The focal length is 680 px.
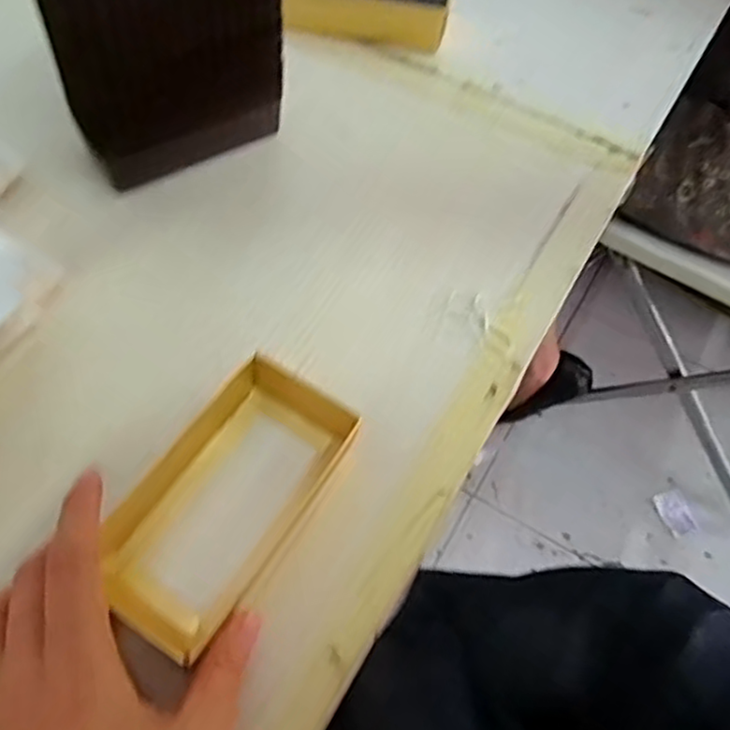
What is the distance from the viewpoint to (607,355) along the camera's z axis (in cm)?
128.5

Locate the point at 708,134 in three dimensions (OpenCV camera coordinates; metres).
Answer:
(0.363, -0.245, 0.757)

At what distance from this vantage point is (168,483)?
0.928 ft

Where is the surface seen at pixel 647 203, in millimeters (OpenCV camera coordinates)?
(319, -183, 804)

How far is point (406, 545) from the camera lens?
29.3cm

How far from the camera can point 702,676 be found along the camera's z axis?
1.334 ft

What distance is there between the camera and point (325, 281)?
0.369 m

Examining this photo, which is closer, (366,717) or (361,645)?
(361,645)

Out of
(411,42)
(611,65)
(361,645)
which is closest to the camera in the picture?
(361,645)

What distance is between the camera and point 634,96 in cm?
55.5

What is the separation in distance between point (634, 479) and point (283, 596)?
970 millimetres

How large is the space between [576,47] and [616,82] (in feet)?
0.144

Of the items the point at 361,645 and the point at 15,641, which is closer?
the point at 15,641

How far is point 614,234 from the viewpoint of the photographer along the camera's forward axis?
0.835 metres

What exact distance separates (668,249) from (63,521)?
2.551 feet

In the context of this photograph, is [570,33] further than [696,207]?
No

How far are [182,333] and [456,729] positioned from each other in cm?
26.1

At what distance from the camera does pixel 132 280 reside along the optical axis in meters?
0.348

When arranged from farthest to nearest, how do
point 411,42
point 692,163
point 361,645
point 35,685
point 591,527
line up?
point 591,527 → point 692,163 → point 411,42 → point 361,645 → point 35,685

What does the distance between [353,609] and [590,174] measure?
29.3 cm

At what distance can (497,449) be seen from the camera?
1.111 meters

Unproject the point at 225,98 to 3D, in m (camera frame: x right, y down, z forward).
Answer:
(-0.077, -0.146, 0.370)

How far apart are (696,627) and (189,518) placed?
335 mm
